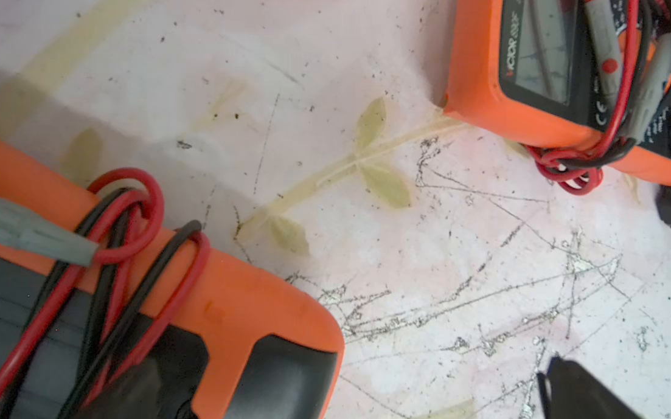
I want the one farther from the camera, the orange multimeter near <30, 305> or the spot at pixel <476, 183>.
Farther: the spot at pixel <476, 183>
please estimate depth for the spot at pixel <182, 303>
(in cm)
I'd estimate 11.9 cm.
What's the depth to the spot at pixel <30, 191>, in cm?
Approximately 11.8 cm.
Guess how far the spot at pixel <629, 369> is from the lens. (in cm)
The camera is 24.3 cm from the spot at pixel <629, 369>.
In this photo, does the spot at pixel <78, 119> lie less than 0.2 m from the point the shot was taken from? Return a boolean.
True
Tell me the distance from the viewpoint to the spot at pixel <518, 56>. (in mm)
Around 156 mm.
